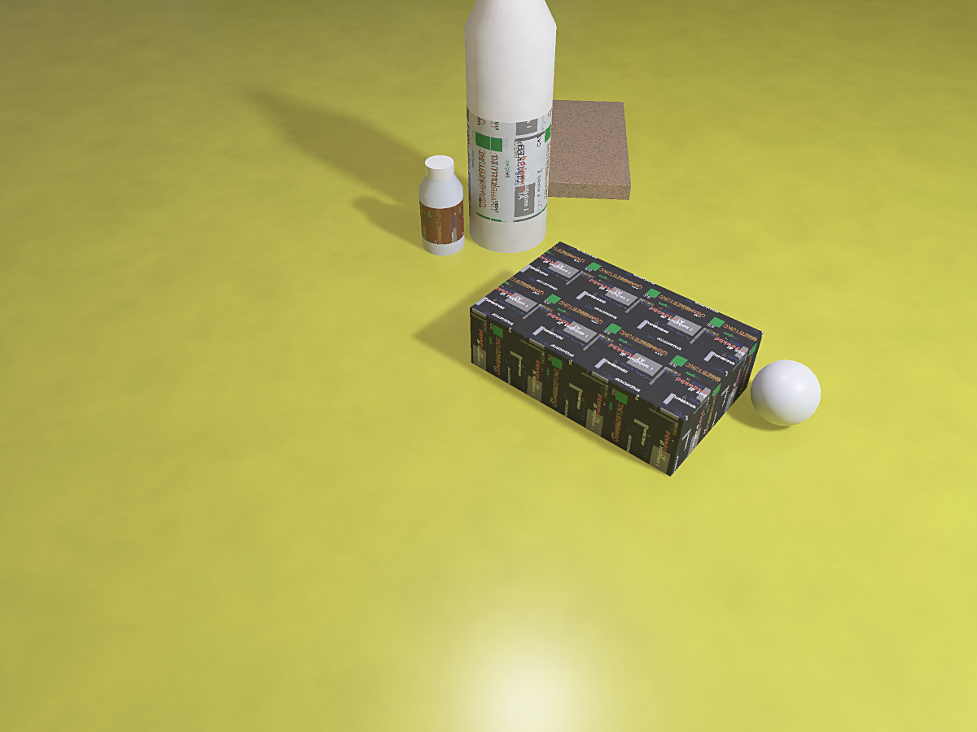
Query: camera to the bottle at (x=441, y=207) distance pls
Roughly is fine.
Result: I'd say 848 mm.
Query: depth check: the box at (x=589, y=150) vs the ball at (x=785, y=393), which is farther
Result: The box is more distant.
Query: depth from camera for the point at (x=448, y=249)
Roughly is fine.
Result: Approximately 885 mm.
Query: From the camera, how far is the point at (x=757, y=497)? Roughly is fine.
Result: Somewhere near 642 mm.
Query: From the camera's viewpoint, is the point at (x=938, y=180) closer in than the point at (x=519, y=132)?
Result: no
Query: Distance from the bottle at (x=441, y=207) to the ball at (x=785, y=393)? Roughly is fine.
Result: Roughly 397 mm.
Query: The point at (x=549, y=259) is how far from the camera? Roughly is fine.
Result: I'd estimate 767 mm.
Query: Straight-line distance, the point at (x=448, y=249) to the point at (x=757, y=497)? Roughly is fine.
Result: Just about 426 mm.
